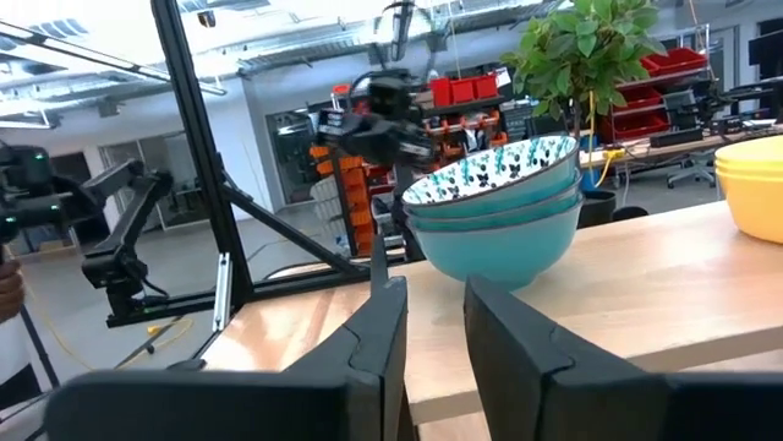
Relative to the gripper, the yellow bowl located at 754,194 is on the right.
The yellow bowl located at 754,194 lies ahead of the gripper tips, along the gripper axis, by 0.155 m.
